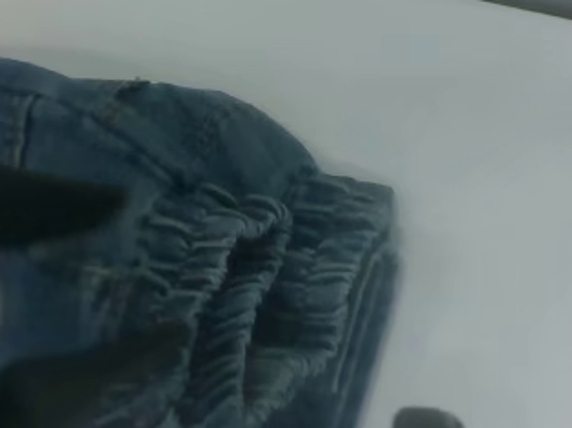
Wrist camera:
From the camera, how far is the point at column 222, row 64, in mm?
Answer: approximately 605 mm
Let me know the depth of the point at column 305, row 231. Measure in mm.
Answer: approximately 533 mm
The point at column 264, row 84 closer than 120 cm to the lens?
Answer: yes
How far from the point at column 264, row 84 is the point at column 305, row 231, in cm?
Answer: approximately 10.1 cm
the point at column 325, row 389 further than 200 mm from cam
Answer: yes
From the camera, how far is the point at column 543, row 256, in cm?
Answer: approximately 51.7 cm
